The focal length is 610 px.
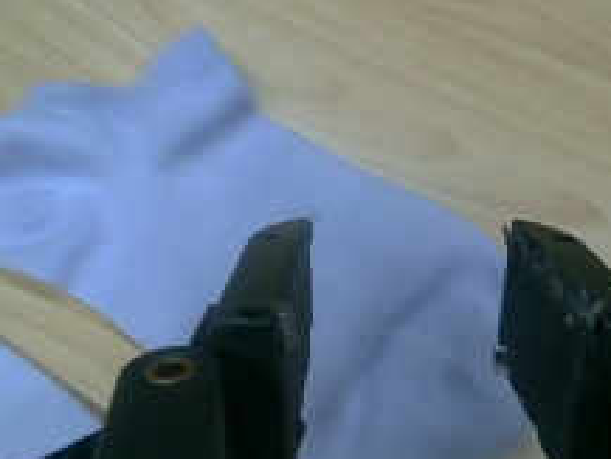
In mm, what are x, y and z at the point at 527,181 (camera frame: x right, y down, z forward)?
(71, -15, 191)

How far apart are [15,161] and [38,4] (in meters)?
0.072

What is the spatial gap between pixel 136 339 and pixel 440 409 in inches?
3.51

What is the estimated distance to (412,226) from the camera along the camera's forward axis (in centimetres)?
18.8

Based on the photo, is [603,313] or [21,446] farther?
[21,446]

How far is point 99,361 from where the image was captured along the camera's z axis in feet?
0.586

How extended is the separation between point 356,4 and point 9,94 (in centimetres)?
12.6

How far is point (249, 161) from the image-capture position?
0.661 feet

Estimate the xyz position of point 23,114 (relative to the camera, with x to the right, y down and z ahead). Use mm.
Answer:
(-93, -38, 210)

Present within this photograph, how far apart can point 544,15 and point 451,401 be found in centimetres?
14.3

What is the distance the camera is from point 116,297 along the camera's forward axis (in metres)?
0.186

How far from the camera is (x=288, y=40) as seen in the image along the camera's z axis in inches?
8.69

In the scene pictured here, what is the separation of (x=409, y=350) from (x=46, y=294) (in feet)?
0.359

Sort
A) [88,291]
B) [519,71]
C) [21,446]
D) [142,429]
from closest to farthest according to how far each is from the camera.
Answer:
[142,429]
[21,446]
[88,291]
[519,71]

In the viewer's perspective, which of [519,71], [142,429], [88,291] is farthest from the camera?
[519,71]

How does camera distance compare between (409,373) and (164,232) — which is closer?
(409,373)

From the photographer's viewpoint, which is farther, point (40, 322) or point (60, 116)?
point (60, 116)

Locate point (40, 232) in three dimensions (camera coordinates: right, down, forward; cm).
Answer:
(-8.2, 0.1, 19.7)

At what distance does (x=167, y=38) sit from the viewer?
8.85 inches

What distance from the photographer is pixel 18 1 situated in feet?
0.777

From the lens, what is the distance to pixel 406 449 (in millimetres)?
162

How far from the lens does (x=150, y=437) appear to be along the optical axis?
0.202ft

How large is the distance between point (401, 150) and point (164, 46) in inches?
3.68
